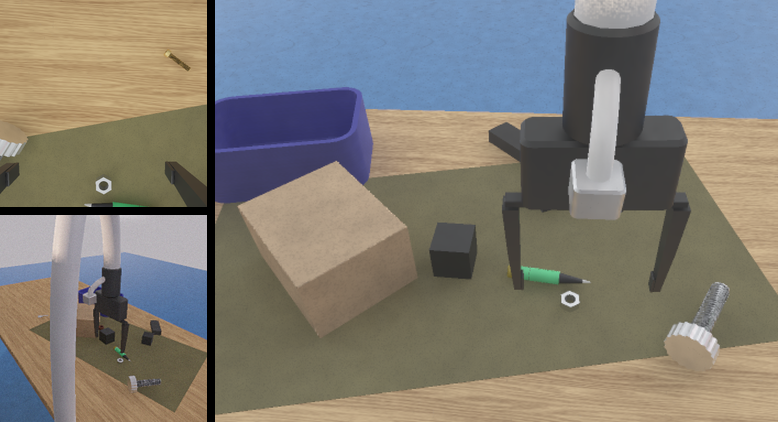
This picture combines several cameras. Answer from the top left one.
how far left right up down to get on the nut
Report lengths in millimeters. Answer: right by 6 and down by 71
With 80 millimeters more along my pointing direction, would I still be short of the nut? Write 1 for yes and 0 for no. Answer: 1
